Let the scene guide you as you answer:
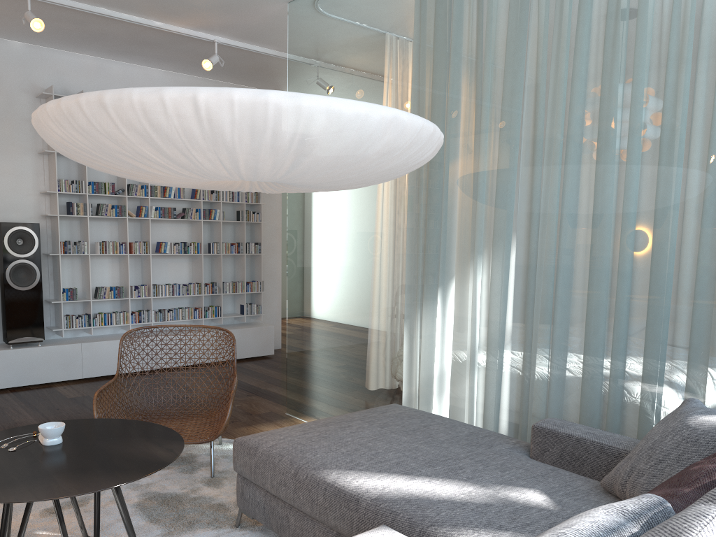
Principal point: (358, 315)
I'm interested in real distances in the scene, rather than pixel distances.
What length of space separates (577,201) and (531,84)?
58 centimetres

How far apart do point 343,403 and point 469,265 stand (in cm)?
133

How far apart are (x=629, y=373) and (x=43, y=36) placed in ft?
16.1

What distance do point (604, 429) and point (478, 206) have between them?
1.17 metres

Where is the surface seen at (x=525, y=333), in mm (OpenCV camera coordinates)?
(767, 86, 2833)

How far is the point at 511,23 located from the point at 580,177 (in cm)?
80

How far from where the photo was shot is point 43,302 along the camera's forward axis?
5.35m

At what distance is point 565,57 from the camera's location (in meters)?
2.59

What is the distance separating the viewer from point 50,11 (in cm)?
432

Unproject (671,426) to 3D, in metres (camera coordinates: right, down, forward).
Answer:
(0.98, 0.35, 1.93)

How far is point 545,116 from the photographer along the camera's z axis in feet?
8.79

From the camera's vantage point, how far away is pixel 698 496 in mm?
1220

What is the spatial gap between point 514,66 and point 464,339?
1297 millimetres

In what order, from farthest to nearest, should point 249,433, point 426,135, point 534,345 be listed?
1. point 249,433
2. point 534,345
3. point 426,135

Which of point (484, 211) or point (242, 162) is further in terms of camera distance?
point (484, 211)

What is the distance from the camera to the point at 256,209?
6.47 metres

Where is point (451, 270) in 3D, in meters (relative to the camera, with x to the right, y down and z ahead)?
(0.48, -0.22, 3.15)

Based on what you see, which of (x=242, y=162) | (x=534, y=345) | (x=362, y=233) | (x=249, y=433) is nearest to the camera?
(x=242, y=162)

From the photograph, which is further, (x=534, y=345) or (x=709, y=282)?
(x=534, y=345)

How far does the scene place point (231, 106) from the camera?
1.65m

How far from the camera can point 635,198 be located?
7.90ft

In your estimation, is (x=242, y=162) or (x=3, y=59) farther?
(x=3, y=59)

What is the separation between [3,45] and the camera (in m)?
4.96
